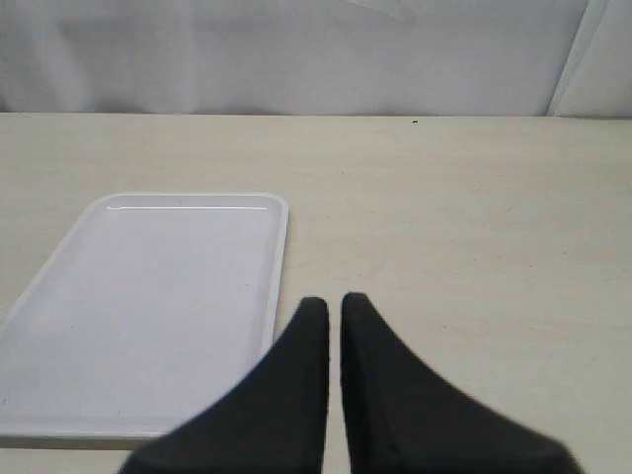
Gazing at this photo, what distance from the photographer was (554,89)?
2.176ft

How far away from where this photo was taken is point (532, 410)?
314mm

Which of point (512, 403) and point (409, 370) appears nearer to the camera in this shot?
point (409, 370)

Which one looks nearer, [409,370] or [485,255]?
[409,370]

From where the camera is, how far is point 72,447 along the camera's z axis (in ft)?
0.994

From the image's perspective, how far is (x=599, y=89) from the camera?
65.5 centimetres

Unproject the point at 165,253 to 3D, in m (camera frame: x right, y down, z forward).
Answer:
(-0.138, 0.033, 0.451)

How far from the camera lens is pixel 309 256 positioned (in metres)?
0.440

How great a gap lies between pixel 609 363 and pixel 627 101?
46.2cm

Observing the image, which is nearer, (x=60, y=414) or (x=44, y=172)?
(x=60, y=414)

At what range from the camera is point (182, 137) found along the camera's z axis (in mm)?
652

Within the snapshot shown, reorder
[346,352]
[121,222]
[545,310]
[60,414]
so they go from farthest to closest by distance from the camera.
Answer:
[121,222] → [545,310] → [60,414] → [346,352]

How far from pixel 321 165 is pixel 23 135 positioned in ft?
1.335

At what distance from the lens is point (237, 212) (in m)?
0.507

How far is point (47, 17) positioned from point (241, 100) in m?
0.273

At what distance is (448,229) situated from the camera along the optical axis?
0.475 metres

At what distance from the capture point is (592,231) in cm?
47.3

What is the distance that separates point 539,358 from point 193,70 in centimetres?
56.3

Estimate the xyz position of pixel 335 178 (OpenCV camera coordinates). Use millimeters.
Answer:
(24, -45, 559)

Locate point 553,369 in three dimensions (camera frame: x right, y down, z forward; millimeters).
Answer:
(165, 105, 340)

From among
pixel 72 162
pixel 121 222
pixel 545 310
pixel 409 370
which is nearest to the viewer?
pixel 409 370

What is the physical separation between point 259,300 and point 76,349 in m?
0.138

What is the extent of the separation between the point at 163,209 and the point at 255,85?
0.875ft
